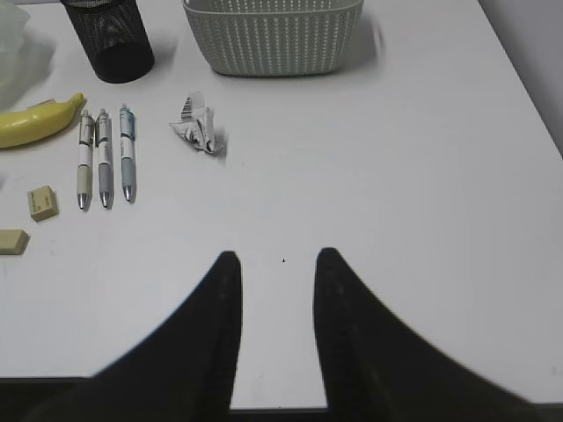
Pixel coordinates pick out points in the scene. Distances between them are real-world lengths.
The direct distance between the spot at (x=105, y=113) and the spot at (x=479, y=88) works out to 0.43 meters.
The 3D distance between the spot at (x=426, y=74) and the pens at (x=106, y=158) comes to 0.37 meters.
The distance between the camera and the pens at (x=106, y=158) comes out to 0.45 meters.
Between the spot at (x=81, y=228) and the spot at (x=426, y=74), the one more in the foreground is the spot at (x=81, y=228).
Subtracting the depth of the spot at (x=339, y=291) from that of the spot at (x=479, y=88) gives 0.39 meters.
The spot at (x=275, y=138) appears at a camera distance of 0.46 meters.
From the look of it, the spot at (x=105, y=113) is 0.50 meters from the camera.
